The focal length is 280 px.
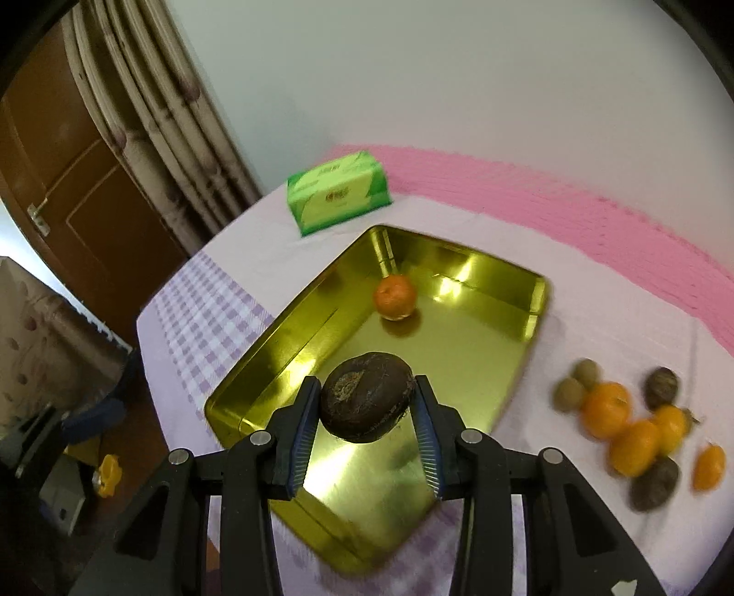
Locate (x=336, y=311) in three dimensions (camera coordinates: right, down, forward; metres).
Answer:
(-0.027, 0.000, 0.272)

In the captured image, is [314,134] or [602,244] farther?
[314,134]

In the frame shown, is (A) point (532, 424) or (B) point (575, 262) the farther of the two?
(B) point (575, 262)

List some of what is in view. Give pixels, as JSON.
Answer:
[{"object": "gold-coloured rectangular metal tin", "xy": [532, 316]}]

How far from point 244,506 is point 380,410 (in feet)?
0.189

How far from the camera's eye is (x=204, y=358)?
28.8 centimetres

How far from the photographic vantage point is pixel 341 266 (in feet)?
0.831

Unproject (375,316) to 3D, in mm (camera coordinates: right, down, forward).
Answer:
(10, 4, 258)

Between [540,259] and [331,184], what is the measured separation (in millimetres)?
260

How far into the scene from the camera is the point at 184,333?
0.329 metres

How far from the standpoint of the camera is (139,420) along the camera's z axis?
3.002 ft

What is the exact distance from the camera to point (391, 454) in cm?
18.1

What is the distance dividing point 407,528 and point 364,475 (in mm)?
50

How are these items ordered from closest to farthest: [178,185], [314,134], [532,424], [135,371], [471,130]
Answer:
1. [532,424]
2. [471,130]
3. [314,134]
4. [178,185]
5. [135,371]

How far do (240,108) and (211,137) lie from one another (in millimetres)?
245

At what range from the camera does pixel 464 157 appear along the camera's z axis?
0.401 metres

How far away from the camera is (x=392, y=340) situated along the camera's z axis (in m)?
0.238

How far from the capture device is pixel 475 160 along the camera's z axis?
0.389m
